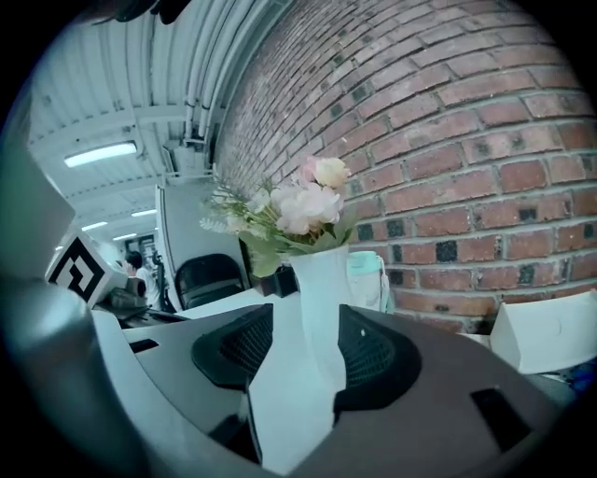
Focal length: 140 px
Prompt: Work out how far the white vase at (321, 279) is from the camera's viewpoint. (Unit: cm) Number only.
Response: 15

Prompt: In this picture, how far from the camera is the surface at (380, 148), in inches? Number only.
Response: 10

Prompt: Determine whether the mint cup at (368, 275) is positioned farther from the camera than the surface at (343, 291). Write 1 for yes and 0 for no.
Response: 1

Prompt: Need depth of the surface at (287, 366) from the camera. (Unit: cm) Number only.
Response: 23

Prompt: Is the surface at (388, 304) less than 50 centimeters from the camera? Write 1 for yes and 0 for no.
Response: 1

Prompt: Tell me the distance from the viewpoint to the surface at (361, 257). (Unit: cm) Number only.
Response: 27

